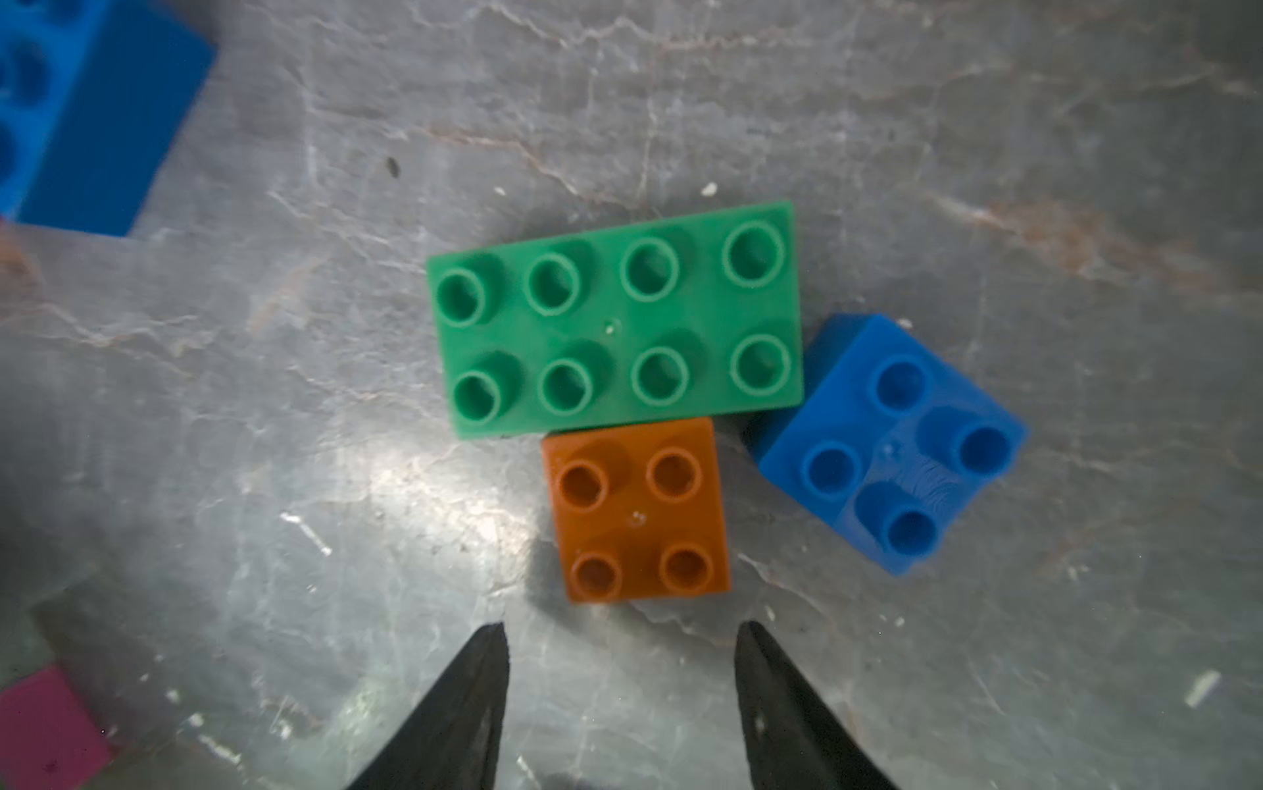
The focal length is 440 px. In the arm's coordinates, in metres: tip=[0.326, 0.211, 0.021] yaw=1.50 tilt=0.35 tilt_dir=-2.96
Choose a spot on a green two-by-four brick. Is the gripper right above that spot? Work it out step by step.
Green two-by-four brick: pixel (619, 320)
Going straight down, the gripper lands at: (627, 613)
Gap right in the image ≈ 0.000 m
Gap up in the image ≈ 0.064 m
Image right, in the arm's axes = (cos(yaw), sin(yaw)) = (cos(1.50), sin(1.50)) = (0.071, 0.997)
Image up, in the arm's axes = (-sin(yaw), cos(yaw)) = (-0.997, 0.071)
Move = gap right × image right + gap up × image up = 0.000 × (0.071, 0.997) + 0.064 × (-0.997, 0.071) = (-0.064, 0.005) m
Goal = tip + move = (0.326, 0.211) + (-0.064, 0.005) = (0.262, 0.216) m
Distance to move = √((-0.064)² + 0.005²) = 0.064 m
Lined up (within 0.02 m)? 0.064 ≥ 0.02, so no
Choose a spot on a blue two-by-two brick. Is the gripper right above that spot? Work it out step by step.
Blue two-by-two brick: pixel (896, 442)
Going straight down, the gripper lands at: (627, 613)
Gap right in the image ≈ 0.047 m
Gap up in the image ≈ 0.045 m
Image right, in the arm's axes = (cos(yaw), sin(yaw)) = (cos(1.50), sin(1.50)) = (0.071, 0.997)
Image up, in the arm's axes = (-sin(yaw), cos(yaw)) = (-0.997, 0.071)
Move = gap right × image right + gap up × image up = 0.047 × (0.071, 0.997) + 0.045 × (-0.997, 0.071) = (-0.042, 0.050) m
Goal = tip + move = (0.326, 0.211) + (-0.042, 0.050) = (0.284, 0.261) m
Distance to move = √((-0.042)² + 0.050²) = 0.065 m
Lined up (within 0.02 m)? 0.065 ≥ 0.02, so no
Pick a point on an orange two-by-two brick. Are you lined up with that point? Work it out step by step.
Orange two-by-two brick: pixel (639, 508)
Going straight down, the gripper lands at: (627, 613)
Gap right in the image ≈ 0.004 m
Gap up in the image ≈ 0.033 m
Image right, in the arm's axes = (cos(yaw), sin(yaw)) = (cos(1.50), sin(1.50)) = (0.071, 0.997)
Image up, in the arm's axes = (-sin(yaw), cos(yaw)) = (-0.997, 0.071)
Move = gap right × image right + gap up × image up = 0.004 × (0.071, 0.997) + 0.033 × (-0.997, 0.071) = (-0.033, 0.006) m
Goal = tip + move = (0.326, 0.211) + (-0.033, 0.006) = (0.293, 0.217) m
Distance to move = √((-0.033)² + 0.006²) = 0.034 m
Lined up (within 0.02 m)? 0.034 ≥ 0.02, so no
